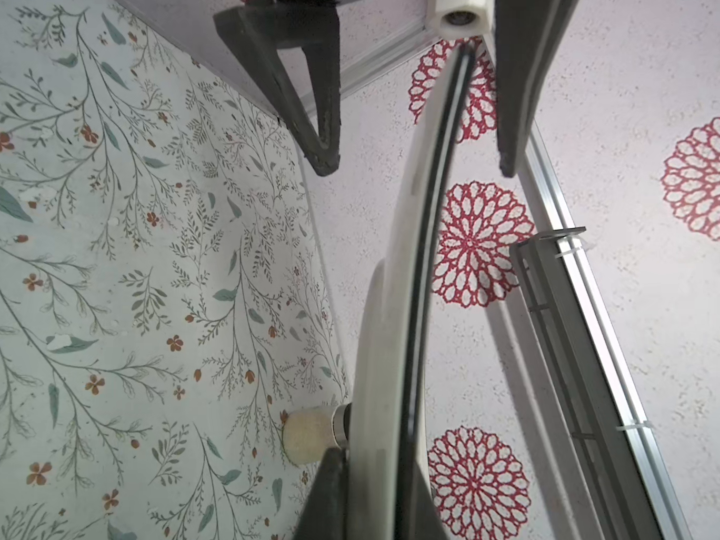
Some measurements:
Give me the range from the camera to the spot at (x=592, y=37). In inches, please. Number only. 21.7
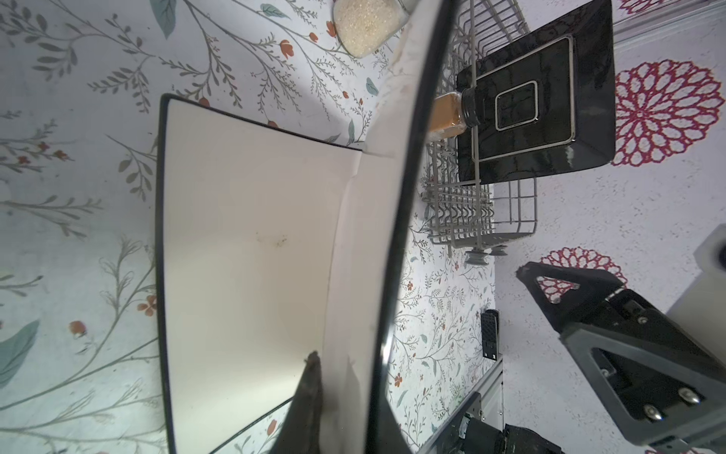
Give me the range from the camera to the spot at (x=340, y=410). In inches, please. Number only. 2.7
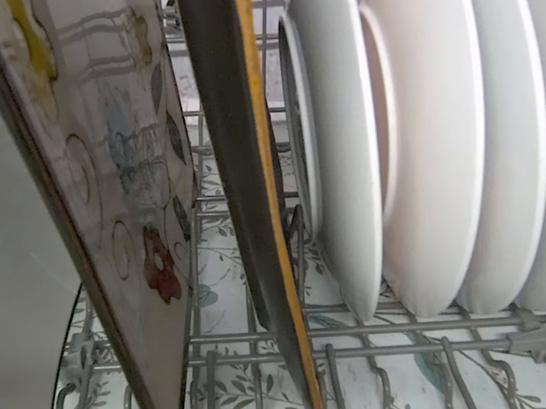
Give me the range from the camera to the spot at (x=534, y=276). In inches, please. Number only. 8.2
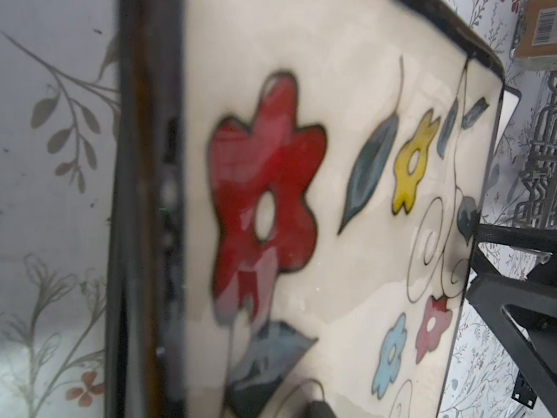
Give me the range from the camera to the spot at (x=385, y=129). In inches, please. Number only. 3.6
